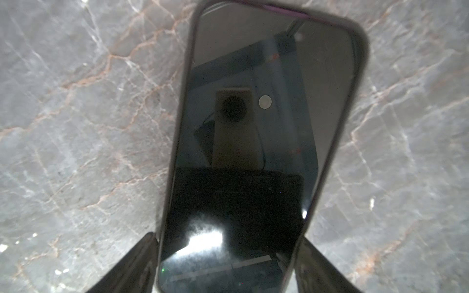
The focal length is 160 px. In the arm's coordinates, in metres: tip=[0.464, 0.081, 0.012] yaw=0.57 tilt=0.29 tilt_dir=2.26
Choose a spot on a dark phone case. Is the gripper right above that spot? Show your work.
Dark phone case: pixel (362, 50)
Where the gripper would land: (227, 240)
Gap right in the image ≈ 0.062 m
Gap up in the image ≈ 0.095 m
Image right, in the arm's axes = (cos(yaw), sin(yaw)) = (cos(0.57), sin(0.57)) = (0.842, 0.540)
Image up, in the arm's axes = (-sin(yaw), cos(yaw)) = (-0.540, 0.842)
Move = gap right · image right + gap up · image up = 0.062 · (0.842, 0.540) + 0.095 · (-0.540, 0.842) = (0.001, 0.113) m
New position = tip + move = (0.464, 0.081) + (0.001, 0.113) = (0.465, 0.194) m
Length of the move = √(0.001² + 0.113²) = 0.113 m
Lined up (within 0.02 m)? 0.113 ≥ 0.02, so no
